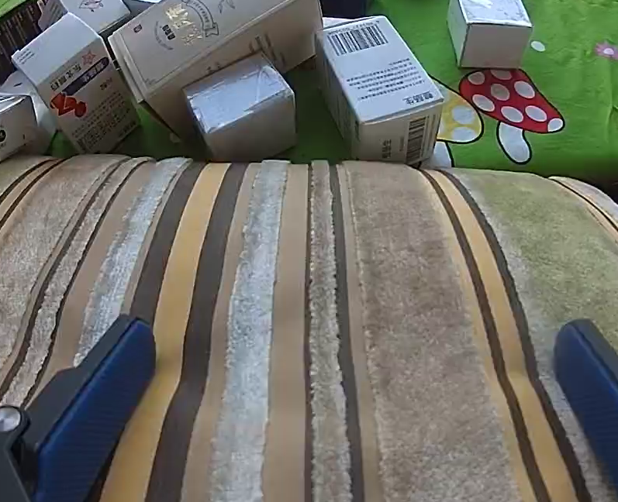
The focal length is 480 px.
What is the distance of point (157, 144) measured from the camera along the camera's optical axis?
242 mm

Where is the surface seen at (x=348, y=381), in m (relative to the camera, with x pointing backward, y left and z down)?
(-0.102, -0.008, 0.029)

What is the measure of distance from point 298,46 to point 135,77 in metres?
0.085

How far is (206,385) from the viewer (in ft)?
0.350

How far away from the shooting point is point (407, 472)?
8.5cm

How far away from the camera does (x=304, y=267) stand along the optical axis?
0.427 ft

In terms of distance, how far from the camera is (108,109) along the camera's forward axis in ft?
0.729

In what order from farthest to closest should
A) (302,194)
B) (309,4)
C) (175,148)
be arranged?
(175,148), (309,4), (302,194)

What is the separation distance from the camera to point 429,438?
8.9cm

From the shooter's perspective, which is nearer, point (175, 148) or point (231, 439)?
point (231, 439)

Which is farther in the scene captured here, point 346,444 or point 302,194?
point 302,194

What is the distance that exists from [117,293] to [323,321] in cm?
5.9

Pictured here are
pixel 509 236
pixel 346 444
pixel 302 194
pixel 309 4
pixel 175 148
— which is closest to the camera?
pixel 346 444

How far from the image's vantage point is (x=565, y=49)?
0.844 feet

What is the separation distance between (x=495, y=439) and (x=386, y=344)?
0.034 meters

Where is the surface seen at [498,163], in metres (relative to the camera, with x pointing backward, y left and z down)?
(-0.225, -0.095, -0.043)

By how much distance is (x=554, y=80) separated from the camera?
247 mm

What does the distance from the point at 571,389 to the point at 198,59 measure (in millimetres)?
194

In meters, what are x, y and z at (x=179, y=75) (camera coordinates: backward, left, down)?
(-0.201, 0.060, -0.078)

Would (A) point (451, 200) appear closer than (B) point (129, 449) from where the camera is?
No

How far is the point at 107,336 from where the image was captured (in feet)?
0.333

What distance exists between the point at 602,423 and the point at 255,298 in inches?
3.45

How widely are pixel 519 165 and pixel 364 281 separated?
145mm
